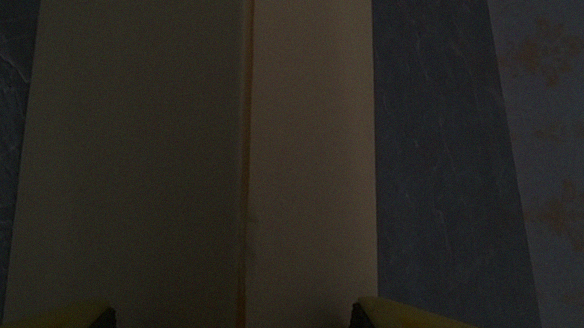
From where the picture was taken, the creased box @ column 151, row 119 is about 10.5 cm away.
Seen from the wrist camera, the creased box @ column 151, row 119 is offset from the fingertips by 1.7 cm left.
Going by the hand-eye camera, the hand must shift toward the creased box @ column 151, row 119 up.
